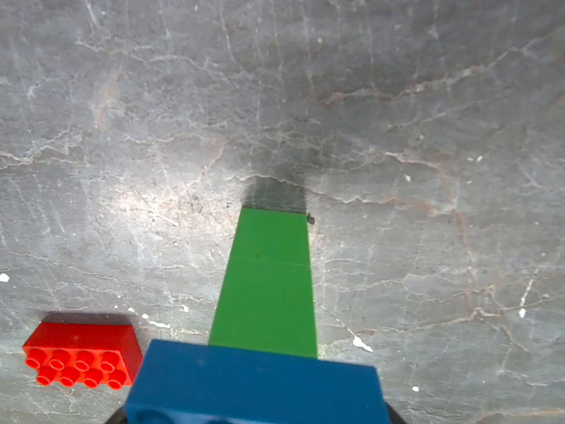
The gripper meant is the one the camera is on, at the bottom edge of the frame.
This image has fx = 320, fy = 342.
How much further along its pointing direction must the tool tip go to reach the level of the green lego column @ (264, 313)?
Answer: 1.7 cm
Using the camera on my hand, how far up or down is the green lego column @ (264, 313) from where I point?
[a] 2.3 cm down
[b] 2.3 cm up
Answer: b
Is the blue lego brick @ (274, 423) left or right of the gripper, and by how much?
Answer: 0.4 cm right
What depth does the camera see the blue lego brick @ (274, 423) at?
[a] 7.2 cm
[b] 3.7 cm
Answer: a
